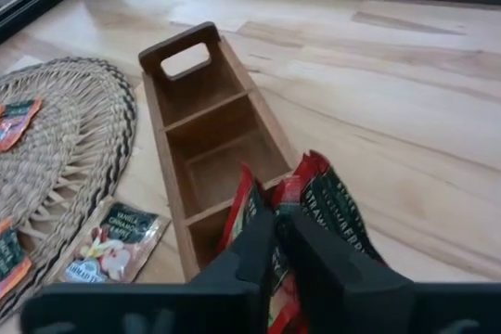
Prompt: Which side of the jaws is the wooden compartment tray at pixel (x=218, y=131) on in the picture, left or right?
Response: left

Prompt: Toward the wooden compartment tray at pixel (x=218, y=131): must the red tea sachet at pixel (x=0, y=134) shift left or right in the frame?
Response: right

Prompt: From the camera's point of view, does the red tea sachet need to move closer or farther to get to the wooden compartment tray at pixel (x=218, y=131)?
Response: closer

